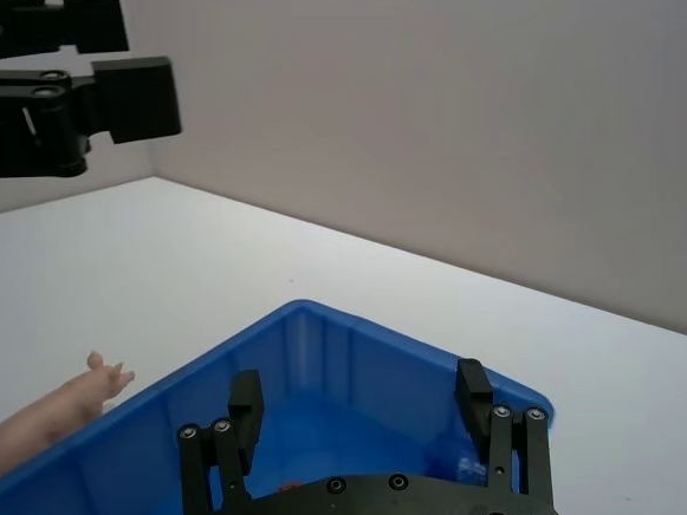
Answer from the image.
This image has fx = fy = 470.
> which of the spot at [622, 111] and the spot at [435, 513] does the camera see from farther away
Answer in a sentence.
I think the spot at [622, 111].
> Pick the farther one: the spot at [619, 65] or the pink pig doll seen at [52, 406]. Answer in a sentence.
I'd go with the spot at [619, 65].
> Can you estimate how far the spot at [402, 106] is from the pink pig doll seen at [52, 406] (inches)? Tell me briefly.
~16.2 in
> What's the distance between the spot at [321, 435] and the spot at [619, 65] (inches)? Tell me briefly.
~14.6 in
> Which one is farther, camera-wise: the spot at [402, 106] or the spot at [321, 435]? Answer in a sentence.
It would be the spot at [402, 106].
